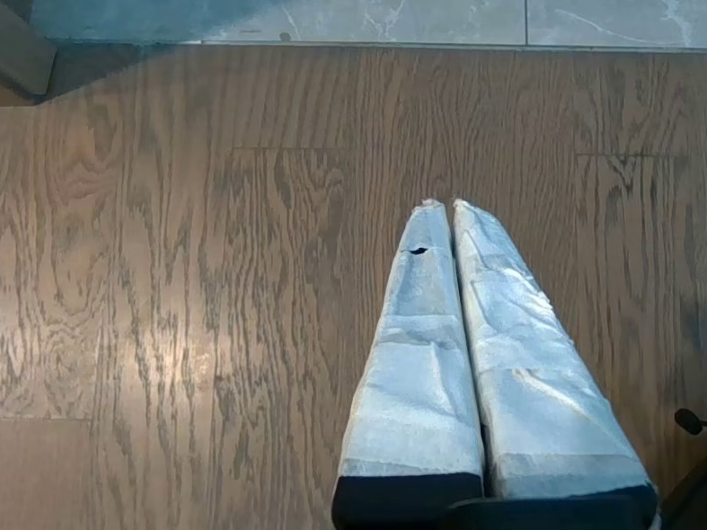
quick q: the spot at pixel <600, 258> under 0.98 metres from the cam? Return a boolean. true
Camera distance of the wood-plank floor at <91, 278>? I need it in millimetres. Roughly 676 millimetres.
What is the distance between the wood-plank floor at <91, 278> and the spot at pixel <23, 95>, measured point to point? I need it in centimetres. Somewhere around 22.7 centimetres.
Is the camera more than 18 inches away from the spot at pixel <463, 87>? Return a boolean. true
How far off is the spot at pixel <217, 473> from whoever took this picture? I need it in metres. Around 0.631 metres.
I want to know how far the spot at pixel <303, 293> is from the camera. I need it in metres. Looks like 0.654 metres.
